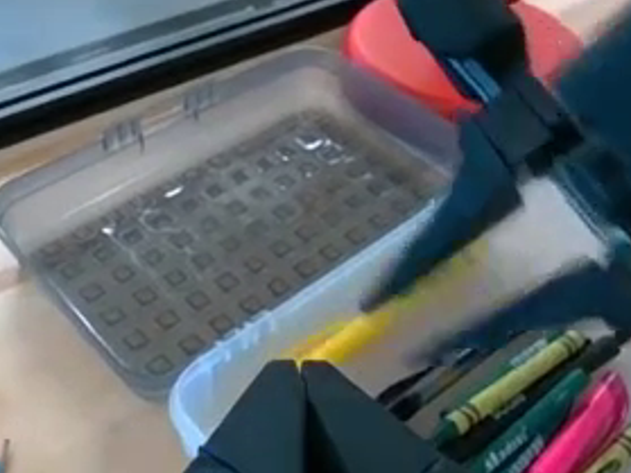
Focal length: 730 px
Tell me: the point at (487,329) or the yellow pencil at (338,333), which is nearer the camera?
The point at (487,329).
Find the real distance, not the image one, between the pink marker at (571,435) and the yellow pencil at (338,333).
0.098 meters.
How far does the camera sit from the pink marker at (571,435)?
0.288 meters.
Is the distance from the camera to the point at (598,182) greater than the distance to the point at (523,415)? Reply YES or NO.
NO.
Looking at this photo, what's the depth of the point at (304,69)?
0.439 meters.
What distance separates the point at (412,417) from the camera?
0.290 meters.
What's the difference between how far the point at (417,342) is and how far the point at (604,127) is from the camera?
0.112 meters.
